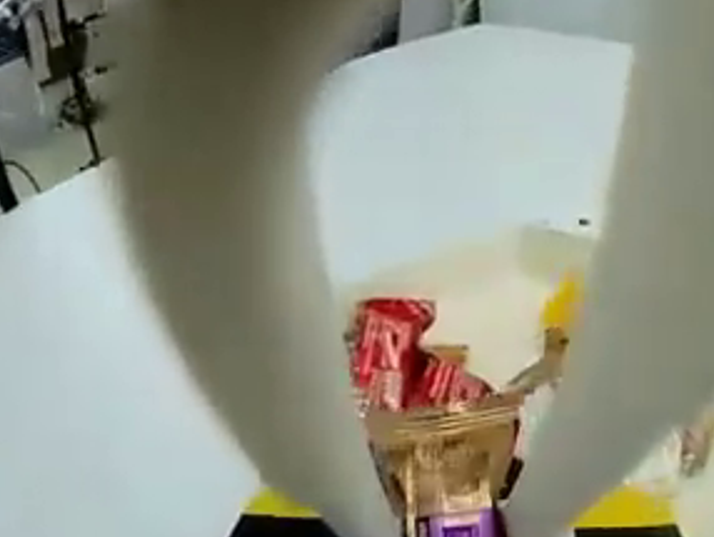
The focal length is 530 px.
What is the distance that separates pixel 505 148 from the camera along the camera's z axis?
0.45m

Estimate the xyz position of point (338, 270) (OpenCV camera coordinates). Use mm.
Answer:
(-12, 2, 334)

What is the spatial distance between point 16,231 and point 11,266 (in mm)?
81

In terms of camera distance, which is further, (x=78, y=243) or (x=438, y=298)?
(x=78, y=243)

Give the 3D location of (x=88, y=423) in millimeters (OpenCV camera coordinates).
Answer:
(-149, 85, 254)

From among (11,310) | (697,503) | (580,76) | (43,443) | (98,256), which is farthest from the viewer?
(580,76)

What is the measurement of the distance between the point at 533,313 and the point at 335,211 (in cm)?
19.0

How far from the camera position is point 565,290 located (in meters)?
0.25

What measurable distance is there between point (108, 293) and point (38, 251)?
141 mm

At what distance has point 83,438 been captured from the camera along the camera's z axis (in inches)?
9.63

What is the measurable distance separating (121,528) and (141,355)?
0.12 metres

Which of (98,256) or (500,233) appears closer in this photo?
(500,233)

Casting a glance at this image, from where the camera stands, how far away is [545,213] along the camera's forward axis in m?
0.35

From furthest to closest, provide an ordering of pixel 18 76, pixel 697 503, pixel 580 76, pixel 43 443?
pixel 18 76 → pixel 580 76 → pixel 43 443 → pixel 697 503

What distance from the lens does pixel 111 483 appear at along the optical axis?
0.724ft

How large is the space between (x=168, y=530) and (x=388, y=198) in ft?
0.94

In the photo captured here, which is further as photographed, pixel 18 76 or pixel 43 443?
pixel 18 76

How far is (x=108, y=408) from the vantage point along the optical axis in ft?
0.86

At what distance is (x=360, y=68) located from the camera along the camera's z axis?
75.6 cm

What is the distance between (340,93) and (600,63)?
1.240 ft

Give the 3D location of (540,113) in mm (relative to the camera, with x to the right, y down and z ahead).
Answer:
(191, -164, 514)

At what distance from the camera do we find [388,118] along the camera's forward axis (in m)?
0.56

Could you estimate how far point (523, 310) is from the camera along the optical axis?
25.7 centimetres
